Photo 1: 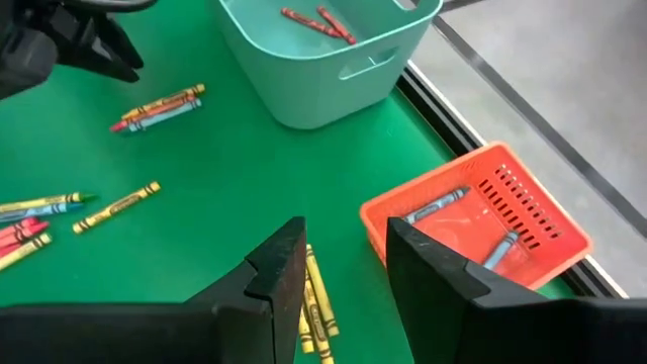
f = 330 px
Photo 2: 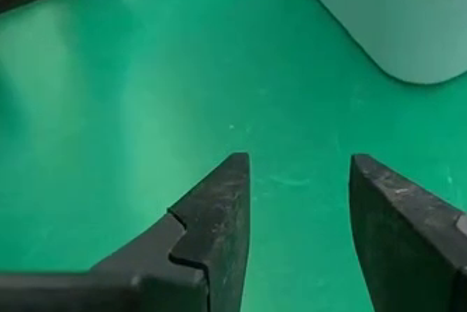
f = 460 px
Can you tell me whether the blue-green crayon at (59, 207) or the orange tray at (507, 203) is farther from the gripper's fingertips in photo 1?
The blue-green crayon.
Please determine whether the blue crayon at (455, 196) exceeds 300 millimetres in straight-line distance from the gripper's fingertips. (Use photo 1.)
No.
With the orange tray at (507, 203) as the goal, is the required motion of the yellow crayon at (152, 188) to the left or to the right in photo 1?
Right.
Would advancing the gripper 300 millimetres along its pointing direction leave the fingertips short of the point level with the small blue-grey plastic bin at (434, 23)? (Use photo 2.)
No.
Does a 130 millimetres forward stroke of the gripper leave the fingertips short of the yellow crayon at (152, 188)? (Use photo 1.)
Yes.
